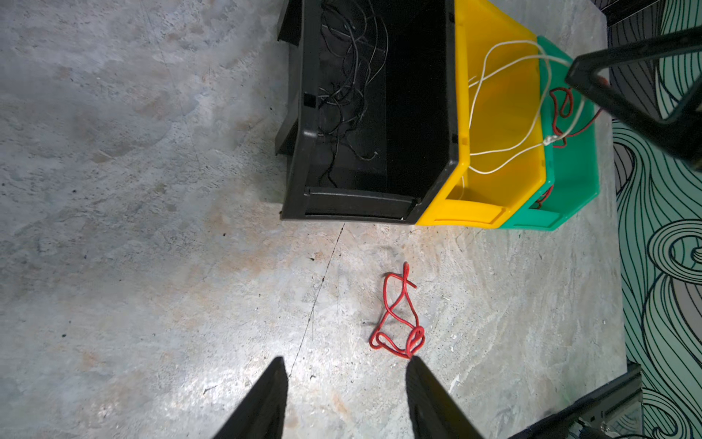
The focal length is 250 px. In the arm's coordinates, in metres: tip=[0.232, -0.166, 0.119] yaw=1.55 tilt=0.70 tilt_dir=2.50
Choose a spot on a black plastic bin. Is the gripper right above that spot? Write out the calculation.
Black plastic bin: at (406, 133)
Spot straight below the gripper: (279, 306)
Offset right in the picture ≈ 0.103 m
Offset up in the picture ≈ 0.140 m
Picture right, in the arm's axes = (cos(yaw), sin(yaw)) = (cos(1.55), sin(1.55)) = (0.021, 1.000)
Picture up, in the arm's axes = (-sin(yaw), cos(yaw)) = (-1.000, 0.021)
Move = offset right * picture right + offset up * picture up = 0.103 * (0.021, 1.000) + 0.140 * (-1.000, 0.021) = (-0.138, 0.106) m
Goal = tip + move = (0.232, -0.166) + (-0.138, 0.106) = (0.094, -0.060) m
Length of the move = sqrt((-0.138)^2 + 0.106^2) = 0.174 m
Lined up (within 0.02 m)? 0.174 >= 0.02, so no
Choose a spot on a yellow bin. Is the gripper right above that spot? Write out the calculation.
Yellow bin: at (498, 192)
Spot straight below the gripper: (279, 306)
Offset right in the picture ≈ 0.229 m
Offset up in the picture ≈ 0.100 m
Picture right, in the arm's axes = (cos(yaw), sin(yaw)) = (cos(1.55), sin(1.55)) = (0.021, 1.000)
Picture up, in the arm's axes = (-sin(yaw), cos(yaw)) = (-1.000, 0.021)
Move = offset right * picture right + offset up * picture up = 0.229 * (0.021, 1.000) + 0.100 * (-1.000, 0.021) = (-0.095, 0.231) m
Goal = tip + move = (0.232, -0.166) + (-0.095, 0.231) = (0.137, 0.065) m
Length of the move = sqrt((-0.095)^2 + 0.231^2) = 0.250 m
Lined up (within 0.02 m)? 0.250 >= 0.02, so no
